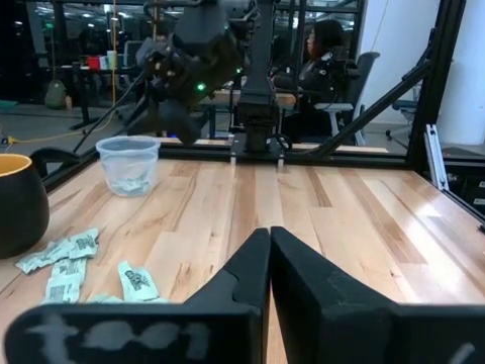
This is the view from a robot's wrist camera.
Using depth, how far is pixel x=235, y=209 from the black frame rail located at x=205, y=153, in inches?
10.7 inches

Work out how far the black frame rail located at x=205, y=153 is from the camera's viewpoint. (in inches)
30.6 inches

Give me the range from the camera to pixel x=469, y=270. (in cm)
41.4 centimeters

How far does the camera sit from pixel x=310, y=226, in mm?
504 millimeters

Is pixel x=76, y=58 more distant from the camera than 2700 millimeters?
Yes

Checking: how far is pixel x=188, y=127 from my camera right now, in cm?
44.4 centimeters

